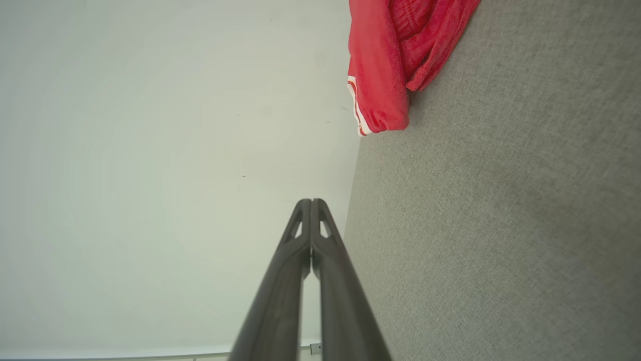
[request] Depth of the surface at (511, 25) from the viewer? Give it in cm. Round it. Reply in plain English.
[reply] From where the picture was taken, the surface at (511, 25) is about 13 centimetres away.
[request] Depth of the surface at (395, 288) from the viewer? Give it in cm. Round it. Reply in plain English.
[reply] From where the picture was taken, the surface at (395, 288) is about 26 centimetres away.
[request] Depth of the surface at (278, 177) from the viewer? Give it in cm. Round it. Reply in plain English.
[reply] From where the picture was taken, the surface at (278, 177) is about 60 centimetres away.
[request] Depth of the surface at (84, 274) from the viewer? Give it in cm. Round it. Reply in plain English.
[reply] From where the picture was taken, the surface at (84, 274) is about 65 centimetres away.
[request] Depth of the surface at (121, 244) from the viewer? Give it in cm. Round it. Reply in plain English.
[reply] From where the picture was taken, the surface at (121, 244) is about 63 centimetres away.
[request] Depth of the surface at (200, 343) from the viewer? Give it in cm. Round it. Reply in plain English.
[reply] From where the picture was taken, the surface at (200, 343) is about 84 centimetres away.
